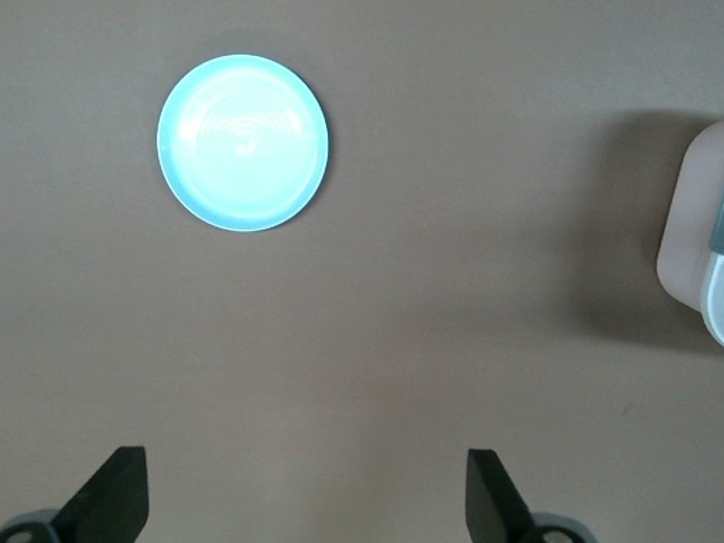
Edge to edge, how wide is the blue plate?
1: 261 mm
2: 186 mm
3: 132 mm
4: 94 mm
2
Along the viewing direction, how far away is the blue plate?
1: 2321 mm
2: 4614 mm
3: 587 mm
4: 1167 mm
3
